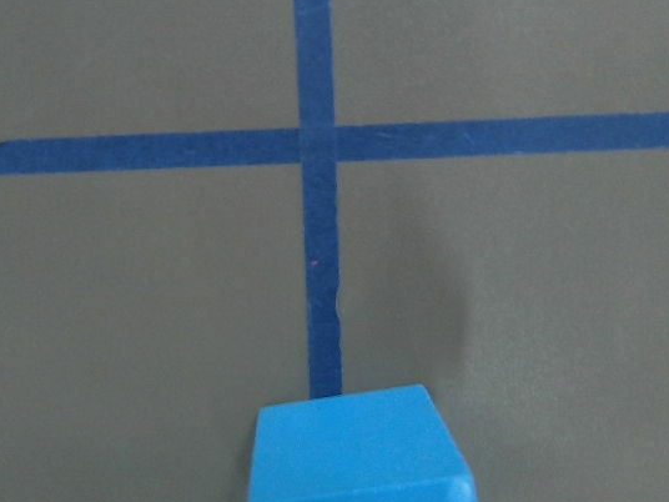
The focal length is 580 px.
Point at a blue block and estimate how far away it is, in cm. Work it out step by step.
Location: (356, 462)
Endpoints: (252, 456), (462, 456)
Size in the image = 462 - 252 = 210 px
Physical size ~ 5.0 cm
Depth = focal length * physical size / size in the image = 580 * 5.0 / 210 = 13.8 cm
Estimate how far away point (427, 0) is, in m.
0.157
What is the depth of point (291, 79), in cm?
16.2
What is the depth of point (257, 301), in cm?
17.1
